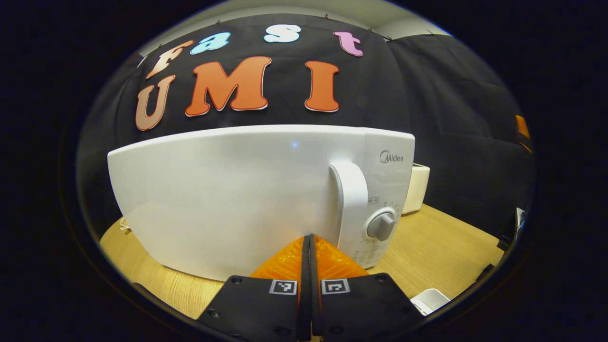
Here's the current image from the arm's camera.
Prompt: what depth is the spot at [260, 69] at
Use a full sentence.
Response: The z-distance from the camera to the spot at [260, 69] is 46.8 centimeters.

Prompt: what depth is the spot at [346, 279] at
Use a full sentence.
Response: The z-distance from the camera to the spot at [346, 279] is 6.0 centimeters.

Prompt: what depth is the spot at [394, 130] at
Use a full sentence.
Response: The z-distance from the camera to the spot at [394, 130] is 68.5 centimeters.

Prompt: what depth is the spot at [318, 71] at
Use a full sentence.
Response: The z-distance from the camera to the spot at [318, 71] is 53.8 centimeters.

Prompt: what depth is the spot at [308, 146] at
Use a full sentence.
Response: The z-distance from the camera to the spot at [308, 146] is 11.3 centimeters.

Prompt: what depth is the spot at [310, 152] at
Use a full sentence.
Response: The z-distance from the camera to the spot at [310, 152] is 11.5 centimeters.

